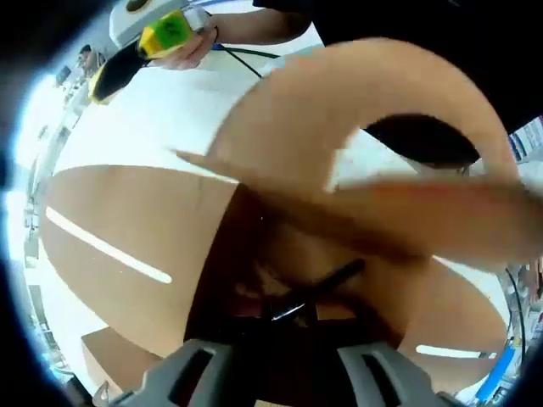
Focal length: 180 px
Q: The surface at (249, 88) — depth?
A: Roughly 17.6 cm.
Q: What is the distance between the camera and the surface at (249, 85)?
A: Roughly 17.7 cm.
Q: depth of the surface at (195, 142)
A: Roughly 16.2 cm.
Q: In this image, is the surface at (204, 161) over 40 cm away from the camera? Answer yes or no.
A: No.
